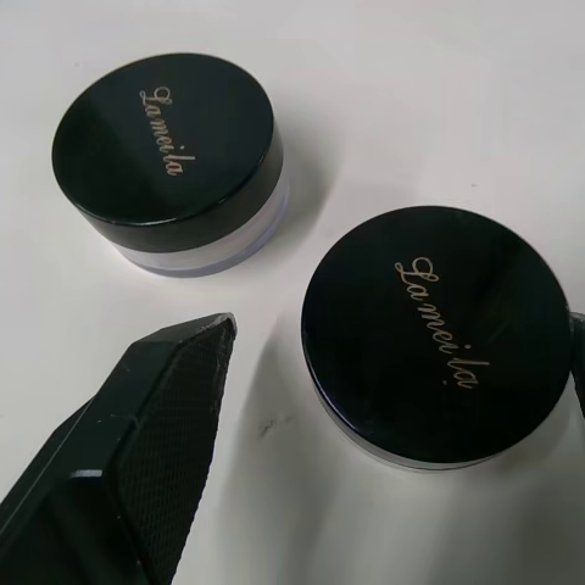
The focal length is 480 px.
<question>Please check if the round compact located at (x=436, y=323)'s width goes beyond 2 centimetres.</question>
<answer>yep</answer>
